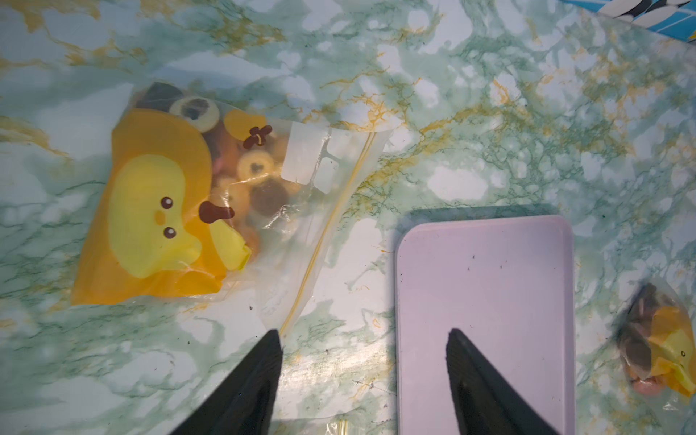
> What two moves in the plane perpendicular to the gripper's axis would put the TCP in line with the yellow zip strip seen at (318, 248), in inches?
Left by 1.6 inches, down by 2.3 inches.
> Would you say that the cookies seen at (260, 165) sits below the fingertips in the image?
No.
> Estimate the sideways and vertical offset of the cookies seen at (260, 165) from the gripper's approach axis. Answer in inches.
Left by 3.1 inches, up by 1.0 inches.
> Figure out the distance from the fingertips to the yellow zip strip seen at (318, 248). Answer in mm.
155 millimeters.
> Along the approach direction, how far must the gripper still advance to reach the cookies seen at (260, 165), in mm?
125 millimeters.
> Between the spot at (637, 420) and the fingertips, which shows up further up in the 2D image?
The fingertips.
